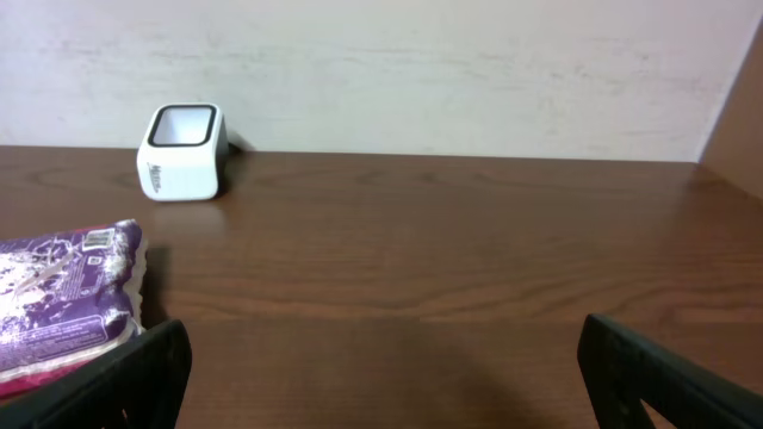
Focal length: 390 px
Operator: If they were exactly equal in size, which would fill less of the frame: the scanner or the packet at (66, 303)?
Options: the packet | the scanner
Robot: the scanner
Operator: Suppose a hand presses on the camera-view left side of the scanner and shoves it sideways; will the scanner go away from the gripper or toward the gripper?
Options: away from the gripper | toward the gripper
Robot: toward the gripper
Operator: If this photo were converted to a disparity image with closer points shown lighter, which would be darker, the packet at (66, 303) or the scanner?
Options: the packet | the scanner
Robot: the scanner
